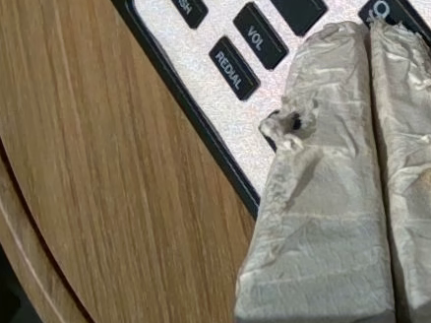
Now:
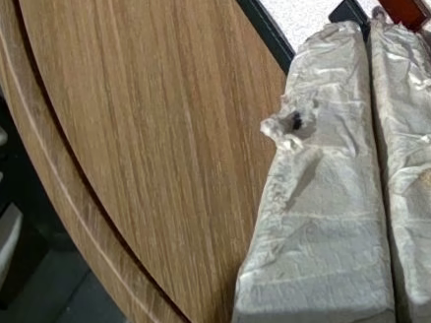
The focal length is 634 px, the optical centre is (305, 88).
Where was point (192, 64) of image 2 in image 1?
[147, 147]
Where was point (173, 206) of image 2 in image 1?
[132, 280]
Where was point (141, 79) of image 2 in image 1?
[100, 159]
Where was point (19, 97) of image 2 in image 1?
out of view
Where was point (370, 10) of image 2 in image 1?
hidden
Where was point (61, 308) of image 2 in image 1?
out of view
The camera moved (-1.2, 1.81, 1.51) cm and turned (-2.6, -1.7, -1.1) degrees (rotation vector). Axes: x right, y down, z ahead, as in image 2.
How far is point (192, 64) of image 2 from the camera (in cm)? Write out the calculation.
Same point in image 1: (147, 147)
Lens distortion: small
Without the rotation = (147, 147) rotated by (2.6, 1.7, 1.1) degrees = (166, 115)
Shift in y = 115 - 64 = 51 px
Pixels from centre = 115 - 88 = 27 px
Depth = (focal length · move down - pixels from centre · move ahead) / shift = (634 · 1.81 - 27 · 1.51) / 51 = (1147.54 - 40.77) / 51 = 1106.77 / 51 = 21.7 cm
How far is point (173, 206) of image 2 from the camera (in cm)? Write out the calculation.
Same point in image 1: (132, 280)
Lens distortion: small
Without the rotation = (132, 280) rotated by (2.6, 1.7, 1.1) degrees = (151, 245)
Shift in y = 245 - 206 = 39 px
Pixels from centre = 245 - 88 = 157 px
Depth = (focal length · move down - pixels from centre · move ahead) / shift = (634 · 1.81 - 157 · 1.51) / 39 = (1147.54 - 237.07) / 39 = 910.47 / 39 = 23.3 cm
